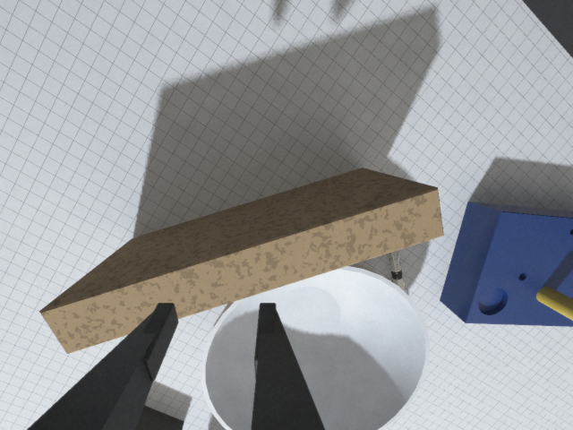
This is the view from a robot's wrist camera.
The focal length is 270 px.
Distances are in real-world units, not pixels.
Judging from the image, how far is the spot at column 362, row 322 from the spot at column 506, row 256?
0.13 m
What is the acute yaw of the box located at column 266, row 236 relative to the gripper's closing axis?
17 deg
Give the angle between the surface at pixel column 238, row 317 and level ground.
49 deg
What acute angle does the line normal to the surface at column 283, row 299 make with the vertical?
2 deg
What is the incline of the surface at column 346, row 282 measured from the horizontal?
38 deg
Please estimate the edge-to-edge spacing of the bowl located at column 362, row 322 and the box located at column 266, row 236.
0.01 m
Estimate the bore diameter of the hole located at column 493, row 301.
0.03 m
